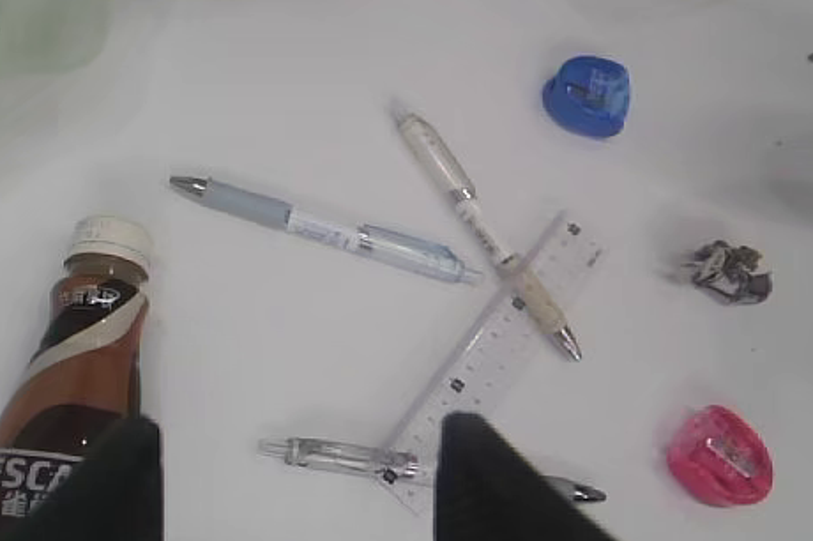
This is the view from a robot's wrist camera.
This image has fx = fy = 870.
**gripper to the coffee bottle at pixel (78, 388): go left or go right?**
Left, as far as I can tell.

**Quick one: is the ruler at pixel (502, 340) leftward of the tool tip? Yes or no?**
no

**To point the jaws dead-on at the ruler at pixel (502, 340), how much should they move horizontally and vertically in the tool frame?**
Aligning the claw with the ruler at pixel (502, 340) in the end effector's frame takes 9.3 cm right and 10.5 cm down.

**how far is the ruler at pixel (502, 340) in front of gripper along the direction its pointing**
Estimated 24.7 cm.

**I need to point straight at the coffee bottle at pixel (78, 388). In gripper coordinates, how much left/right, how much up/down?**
The gripper should go 7.7 cm left and 8.4 cm down.

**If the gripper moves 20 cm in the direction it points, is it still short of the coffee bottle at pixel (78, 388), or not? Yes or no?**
no

